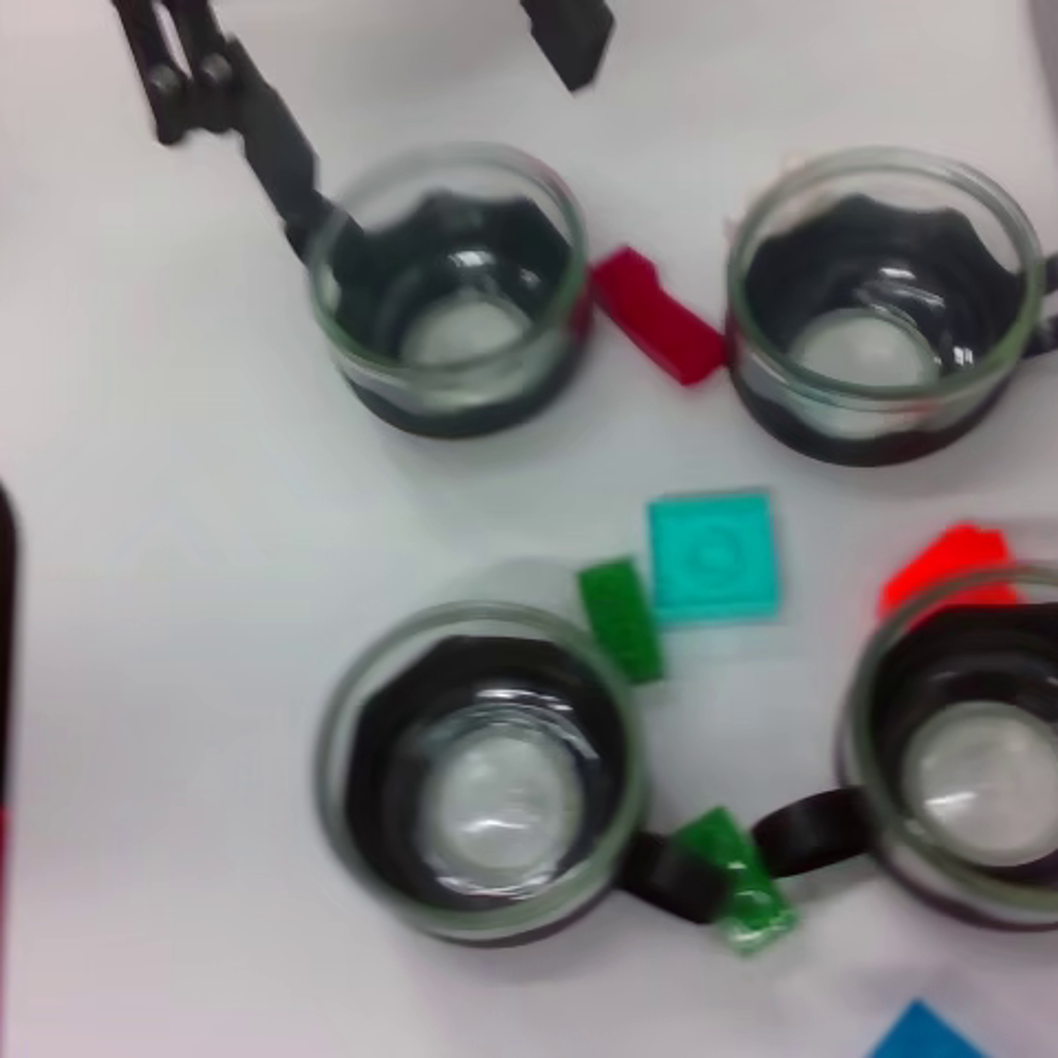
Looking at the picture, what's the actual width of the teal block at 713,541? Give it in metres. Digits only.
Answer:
0.032
